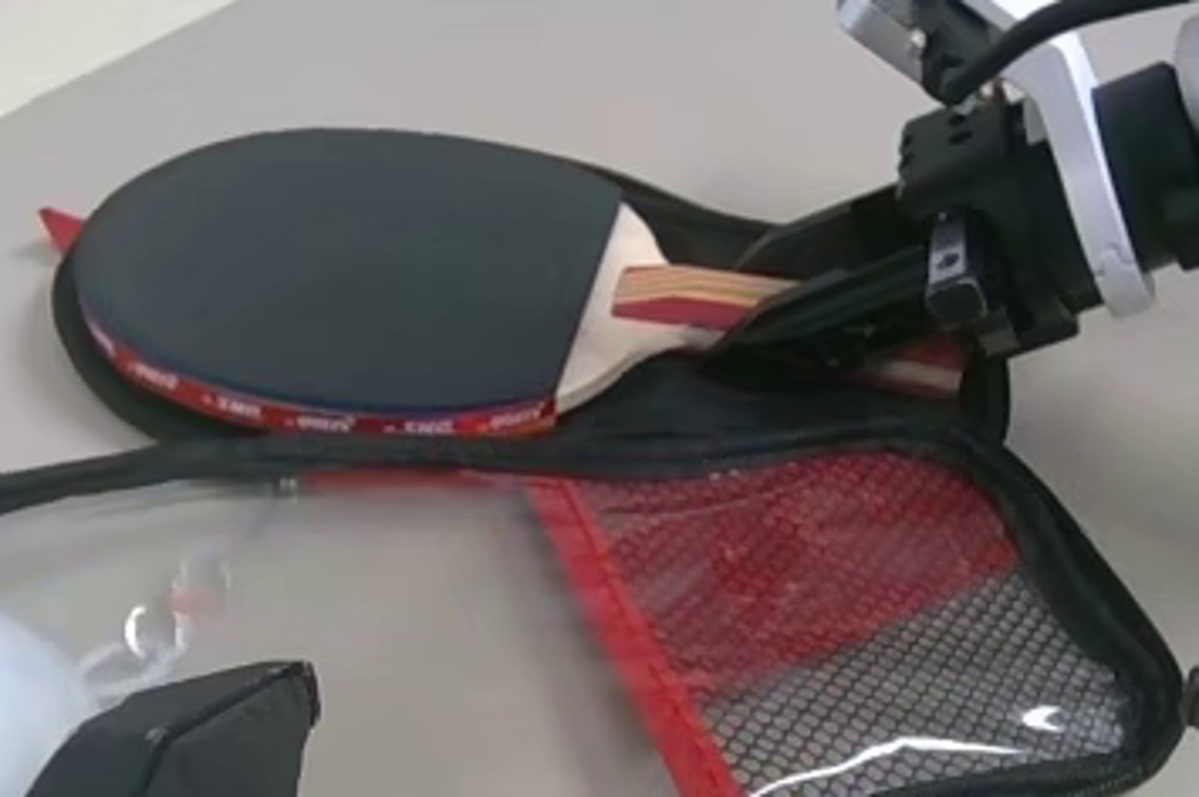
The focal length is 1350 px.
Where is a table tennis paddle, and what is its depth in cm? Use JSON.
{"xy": [285, 281], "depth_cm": 39.9}
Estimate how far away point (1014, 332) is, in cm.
34.2
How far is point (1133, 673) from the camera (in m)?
0.302
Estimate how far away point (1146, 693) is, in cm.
29.8
